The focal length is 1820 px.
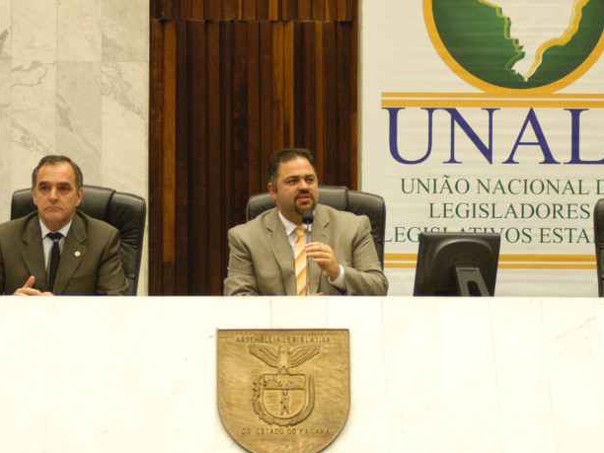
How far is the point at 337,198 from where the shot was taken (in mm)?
7483

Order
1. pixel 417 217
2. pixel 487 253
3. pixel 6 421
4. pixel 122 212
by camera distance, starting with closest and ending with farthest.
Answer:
pixel 6 421 < pixel 487 253 < pixel 122 212 < pixel 417 217

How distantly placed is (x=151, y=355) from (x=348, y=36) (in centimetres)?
633

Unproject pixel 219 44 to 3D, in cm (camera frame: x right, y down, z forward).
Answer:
(-48, -106, 1061)

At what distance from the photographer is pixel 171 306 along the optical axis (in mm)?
4675

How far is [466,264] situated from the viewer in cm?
584

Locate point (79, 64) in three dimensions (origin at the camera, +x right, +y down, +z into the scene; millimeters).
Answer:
(-1252, -910, 10231)

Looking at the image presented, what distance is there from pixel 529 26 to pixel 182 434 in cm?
608

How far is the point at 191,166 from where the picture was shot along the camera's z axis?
10589 millimetres

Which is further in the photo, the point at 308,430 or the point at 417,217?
the point at 417,217

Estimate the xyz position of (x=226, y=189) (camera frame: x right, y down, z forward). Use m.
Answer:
(-0.44, -0.21, 10.61)

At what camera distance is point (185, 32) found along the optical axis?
1058 cm

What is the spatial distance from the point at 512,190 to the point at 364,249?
334 cm

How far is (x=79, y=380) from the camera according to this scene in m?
4.52

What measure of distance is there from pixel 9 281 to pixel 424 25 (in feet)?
12.8

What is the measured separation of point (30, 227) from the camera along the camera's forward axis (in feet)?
22.7

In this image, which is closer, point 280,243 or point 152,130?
point 280,243

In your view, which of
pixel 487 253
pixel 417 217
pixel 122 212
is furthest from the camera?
pixel 417 217

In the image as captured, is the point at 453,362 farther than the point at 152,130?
No

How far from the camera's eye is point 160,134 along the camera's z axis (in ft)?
34.7

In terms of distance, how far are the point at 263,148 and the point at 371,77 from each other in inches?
36.3

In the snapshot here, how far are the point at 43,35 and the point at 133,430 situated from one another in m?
6.05

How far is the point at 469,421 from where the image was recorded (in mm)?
4503
